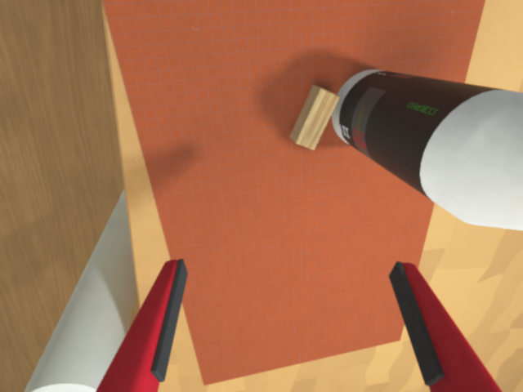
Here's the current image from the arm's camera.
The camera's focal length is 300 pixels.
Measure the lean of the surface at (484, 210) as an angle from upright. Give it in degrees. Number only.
26
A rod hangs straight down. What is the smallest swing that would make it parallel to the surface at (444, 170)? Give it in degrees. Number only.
0
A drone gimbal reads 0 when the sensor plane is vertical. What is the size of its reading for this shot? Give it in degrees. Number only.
60
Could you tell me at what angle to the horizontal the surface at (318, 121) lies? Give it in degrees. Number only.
0
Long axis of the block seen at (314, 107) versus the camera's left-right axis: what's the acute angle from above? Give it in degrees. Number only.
67
